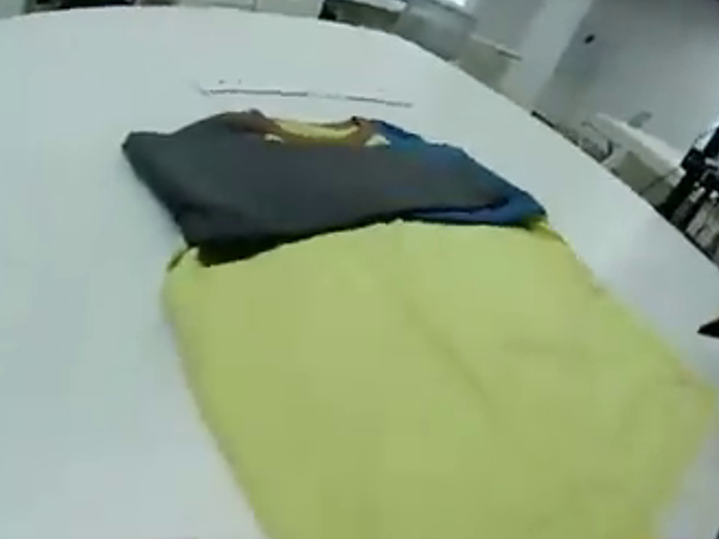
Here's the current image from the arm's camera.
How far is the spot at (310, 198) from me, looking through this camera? Approximately 0.314 m
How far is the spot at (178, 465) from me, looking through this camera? Approximately 0.154 m
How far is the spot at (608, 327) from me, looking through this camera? Approximately 0.330 m
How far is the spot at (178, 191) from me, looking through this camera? Approximately 0.276 m
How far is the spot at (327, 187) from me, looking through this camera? Approximately 0.332 m
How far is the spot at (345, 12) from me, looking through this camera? Approximately 3.152 m
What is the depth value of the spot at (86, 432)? Approximately 0.150 m
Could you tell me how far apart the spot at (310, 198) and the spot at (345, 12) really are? Approximately 3.437 m
